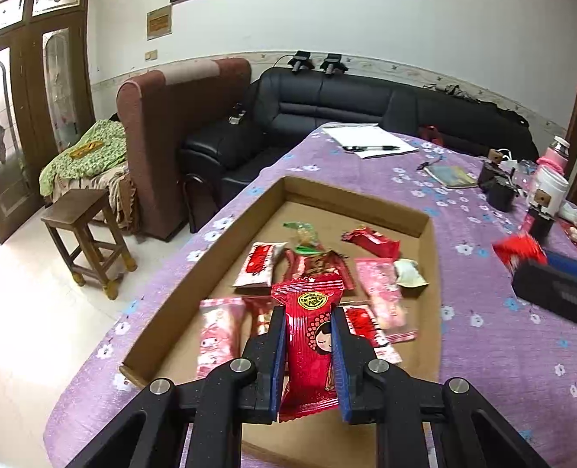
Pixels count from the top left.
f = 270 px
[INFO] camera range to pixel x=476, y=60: 1.1 metres
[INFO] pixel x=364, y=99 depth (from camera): 1.3 metres
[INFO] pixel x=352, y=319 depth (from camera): 0.2 metres
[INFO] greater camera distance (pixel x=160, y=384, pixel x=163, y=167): pixel x=163, y=167
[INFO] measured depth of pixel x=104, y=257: 1.3 metres
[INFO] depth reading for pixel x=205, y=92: 1.3 metres
